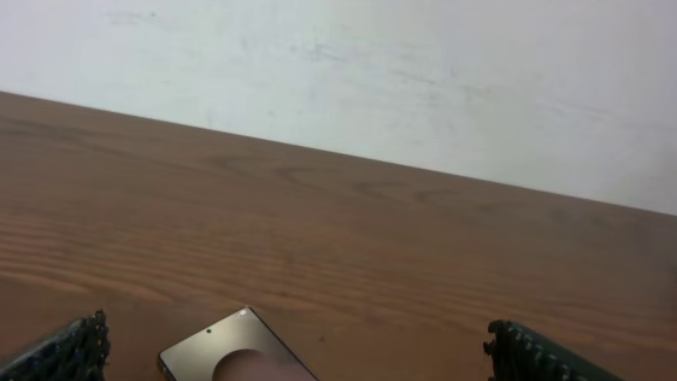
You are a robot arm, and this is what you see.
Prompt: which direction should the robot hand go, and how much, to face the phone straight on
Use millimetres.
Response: For a straight-on approach to the phone, shift the end effector 44 millimeters to the left and 142 millimeters down.

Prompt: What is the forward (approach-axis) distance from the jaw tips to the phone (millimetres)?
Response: To be level with the phone, the gripper must still advance 107 millimeters.

